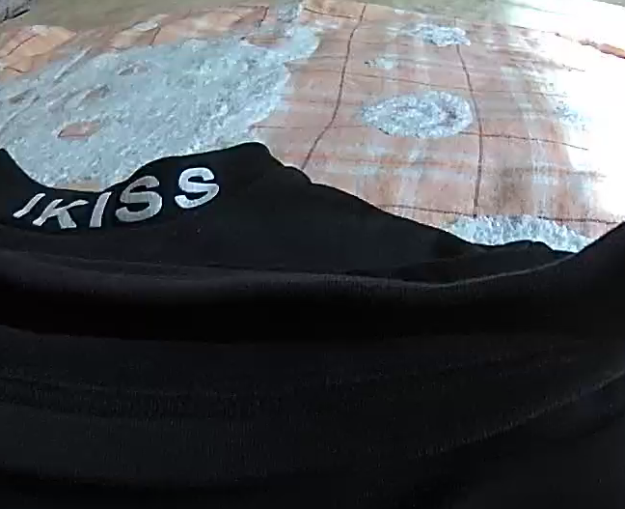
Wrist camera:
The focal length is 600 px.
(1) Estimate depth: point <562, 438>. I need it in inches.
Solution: 5.0
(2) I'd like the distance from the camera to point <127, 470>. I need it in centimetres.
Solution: 12.5
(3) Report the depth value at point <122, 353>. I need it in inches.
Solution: 5.7
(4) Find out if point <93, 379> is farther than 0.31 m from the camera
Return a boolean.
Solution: False
